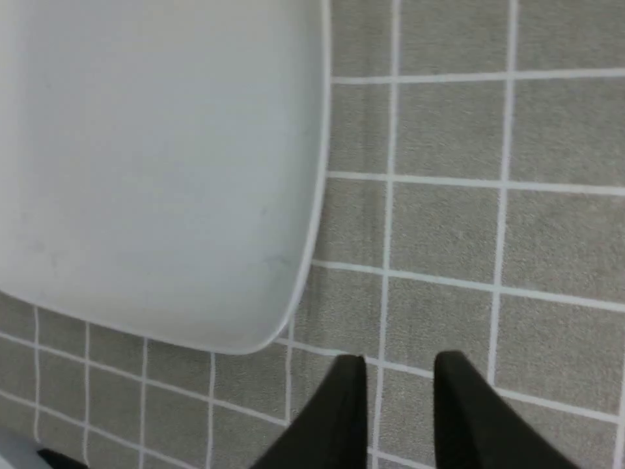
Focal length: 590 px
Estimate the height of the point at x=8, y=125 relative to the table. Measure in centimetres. 1.9 cm.
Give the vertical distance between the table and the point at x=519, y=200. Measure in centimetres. 0.0 cm.
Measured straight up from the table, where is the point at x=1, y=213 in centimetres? 2.0 cm.
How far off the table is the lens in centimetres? 22.3 cm.
